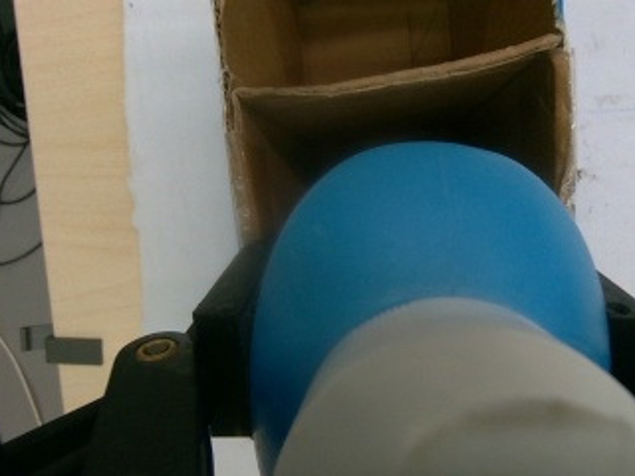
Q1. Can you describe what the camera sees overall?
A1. A dark gripper holds a rounded blue object with a pale, whitish part nearest the camera. Beyond it is an open cardboard box with a divider, resting on a white surface. Light wood and some cables are visible along the left side.

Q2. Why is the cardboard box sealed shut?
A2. It isn't sealed; it's open.

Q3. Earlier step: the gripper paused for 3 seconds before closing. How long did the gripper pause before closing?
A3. 3 seconds

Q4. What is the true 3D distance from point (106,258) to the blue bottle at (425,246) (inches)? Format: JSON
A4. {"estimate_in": 12.0}

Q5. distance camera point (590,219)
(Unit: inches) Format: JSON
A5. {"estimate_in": 10.6}

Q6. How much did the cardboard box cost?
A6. The photo doesn't show what the box cost, so I can't tell.

